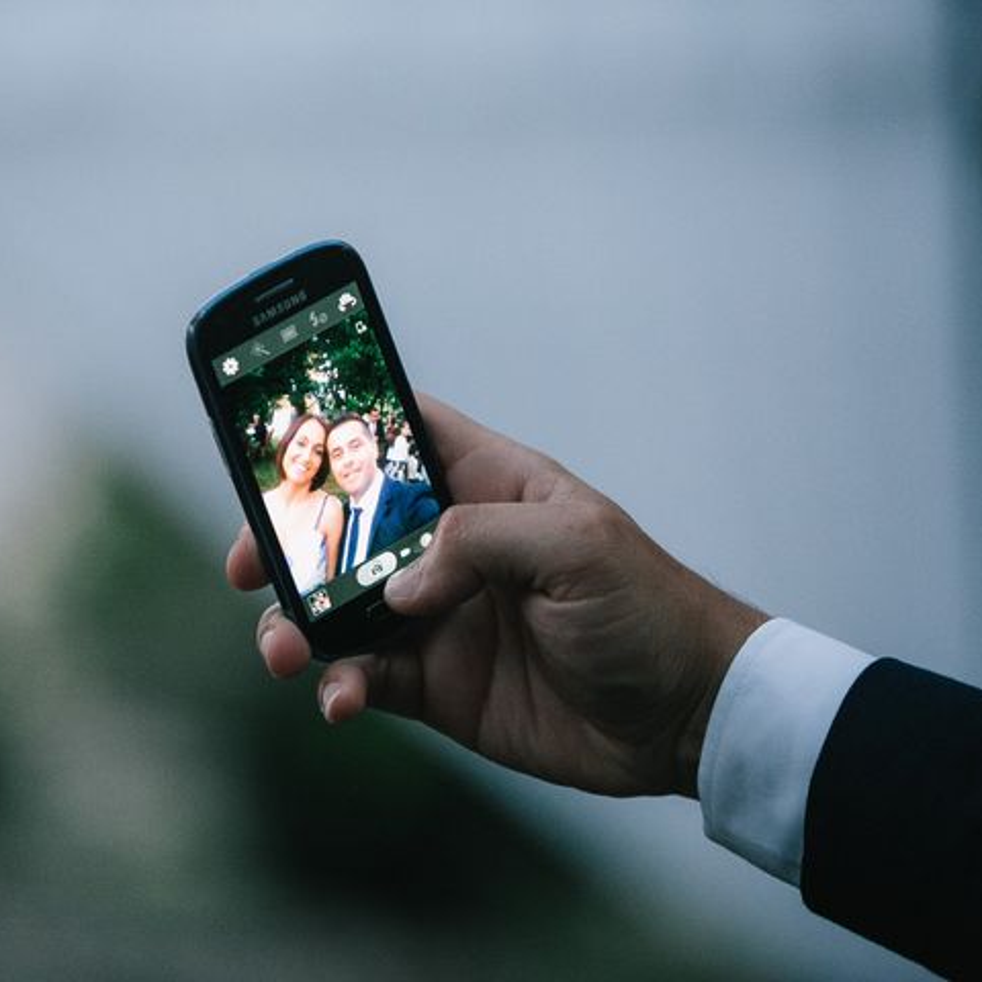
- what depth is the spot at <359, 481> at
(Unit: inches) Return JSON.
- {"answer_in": 22.7}
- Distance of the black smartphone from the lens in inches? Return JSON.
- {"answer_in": 22.5}
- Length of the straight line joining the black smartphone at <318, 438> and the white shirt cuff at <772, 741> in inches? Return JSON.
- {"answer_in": 6.6}
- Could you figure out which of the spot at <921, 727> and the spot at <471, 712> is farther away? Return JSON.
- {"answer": "spot at <471, 712>"}
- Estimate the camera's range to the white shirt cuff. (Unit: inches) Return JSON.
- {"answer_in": 20.7}
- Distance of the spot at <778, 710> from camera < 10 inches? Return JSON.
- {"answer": false}
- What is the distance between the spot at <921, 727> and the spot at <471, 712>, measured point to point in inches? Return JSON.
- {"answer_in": 5.9}
